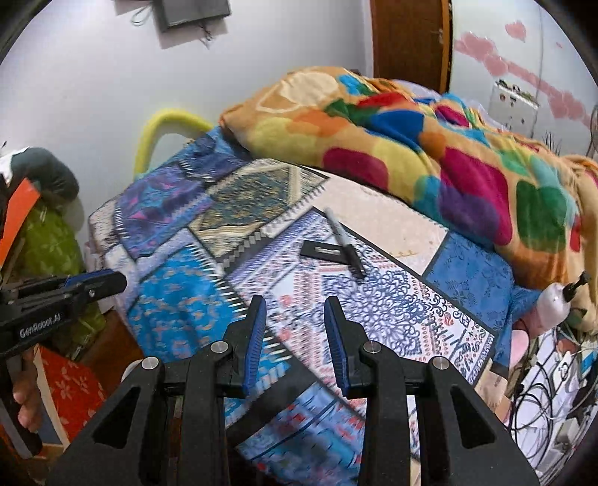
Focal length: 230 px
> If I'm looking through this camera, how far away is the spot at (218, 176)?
44.1 cm.
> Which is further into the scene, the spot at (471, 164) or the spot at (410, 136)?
The spot at (410, 136).
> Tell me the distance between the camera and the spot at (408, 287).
25.4 cm.
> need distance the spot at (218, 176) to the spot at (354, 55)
247.4 cm.
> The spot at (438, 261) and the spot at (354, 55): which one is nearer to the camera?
The spot at (438, 261).
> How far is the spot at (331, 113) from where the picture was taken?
49.8 cm.
